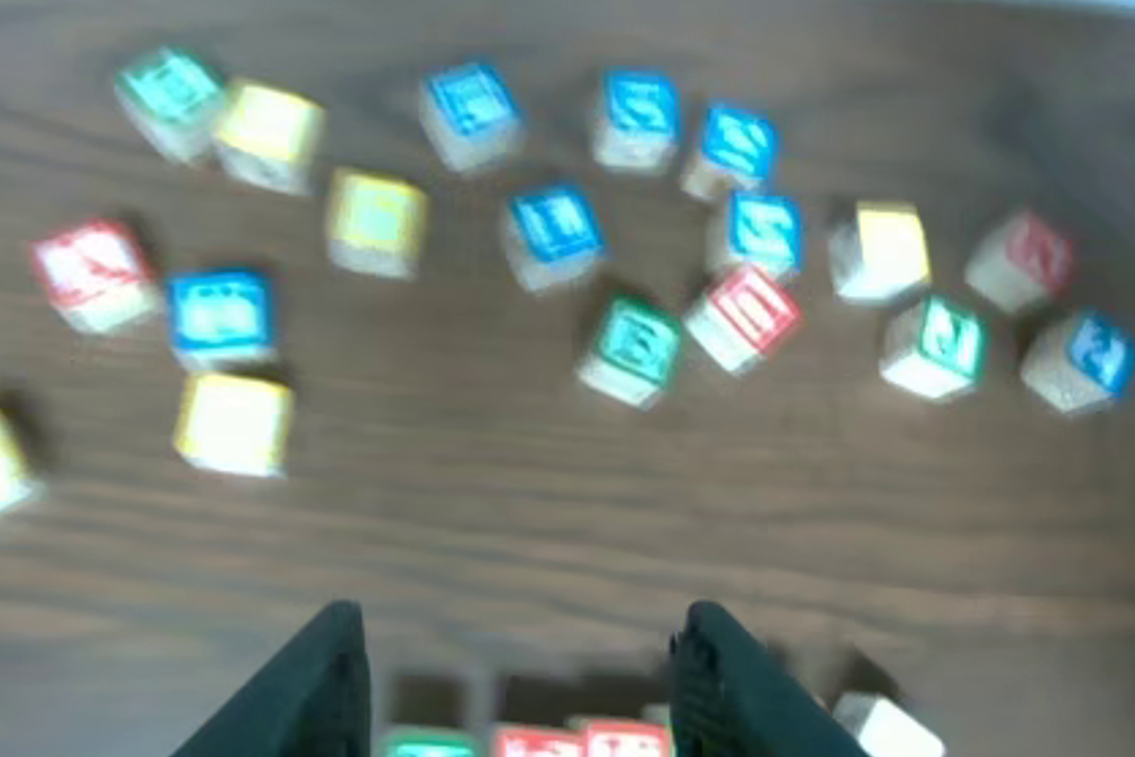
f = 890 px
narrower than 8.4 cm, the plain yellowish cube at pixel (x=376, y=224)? Yes
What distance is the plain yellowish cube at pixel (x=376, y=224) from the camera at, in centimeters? Approx. 36.0 cm
